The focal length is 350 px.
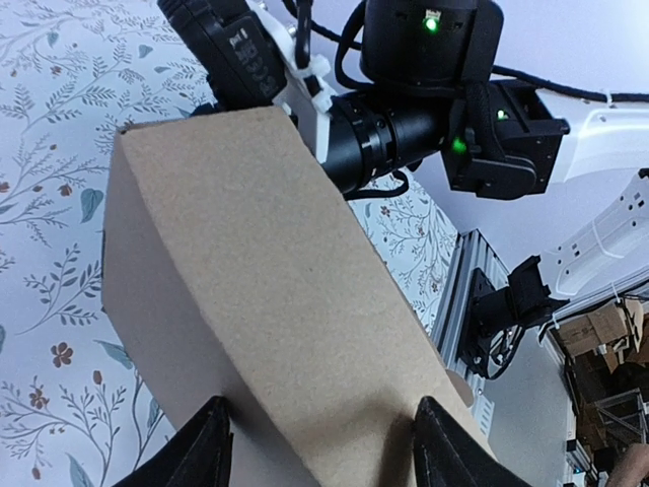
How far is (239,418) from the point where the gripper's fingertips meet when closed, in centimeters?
2.4

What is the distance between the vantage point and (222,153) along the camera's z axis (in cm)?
9.9

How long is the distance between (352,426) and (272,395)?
2.4 centimetres

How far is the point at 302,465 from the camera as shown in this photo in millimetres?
76

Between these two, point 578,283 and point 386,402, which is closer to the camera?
point 386,402

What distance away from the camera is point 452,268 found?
20.85 inches

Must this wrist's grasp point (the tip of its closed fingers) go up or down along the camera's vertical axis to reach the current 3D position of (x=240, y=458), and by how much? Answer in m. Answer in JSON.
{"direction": "down", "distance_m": 0.022}

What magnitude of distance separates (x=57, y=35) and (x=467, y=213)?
73.8 cm

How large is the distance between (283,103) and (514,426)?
584mm

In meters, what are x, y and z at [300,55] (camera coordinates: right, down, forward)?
(-0.007, -0.061, 0.104)

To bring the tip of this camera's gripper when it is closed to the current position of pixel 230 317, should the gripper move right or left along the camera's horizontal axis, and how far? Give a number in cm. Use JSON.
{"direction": "left", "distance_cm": 2.3}

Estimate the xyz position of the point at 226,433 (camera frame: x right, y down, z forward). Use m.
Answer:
(-0.029, 0.059, 0.090)

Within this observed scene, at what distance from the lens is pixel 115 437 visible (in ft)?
0.57

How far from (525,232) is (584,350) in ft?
1.42

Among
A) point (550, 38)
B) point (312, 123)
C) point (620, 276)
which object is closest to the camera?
point (312, 123)

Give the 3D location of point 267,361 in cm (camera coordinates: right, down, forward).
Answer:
(-1.4, 3.1, 8.2)

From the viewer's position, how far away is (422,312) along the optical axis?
1.400 feet

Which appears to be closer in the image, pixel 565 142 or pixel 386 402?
pixel 386 402

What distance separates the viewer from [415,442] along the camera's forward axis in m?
0.09

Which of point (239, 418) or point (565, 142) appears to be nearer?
point (239, 418)

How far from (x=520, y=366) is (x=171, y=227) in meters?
0.65

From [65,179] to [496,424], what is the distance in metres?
0.60

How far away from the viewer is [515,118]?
185 mm

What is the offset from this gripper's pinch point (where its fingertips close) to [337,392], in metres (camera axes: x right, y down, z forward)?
(0.004, -0.012, -0.007)

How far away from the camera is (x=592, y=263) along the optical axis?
32.8cm

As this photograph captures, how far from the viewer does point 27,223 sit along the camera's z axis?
0.19 m

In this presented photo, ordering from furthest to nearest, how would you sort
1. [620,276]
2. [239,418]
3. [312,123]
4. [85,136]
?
[620,276]
[85,136]
[312,123]
[239,418]
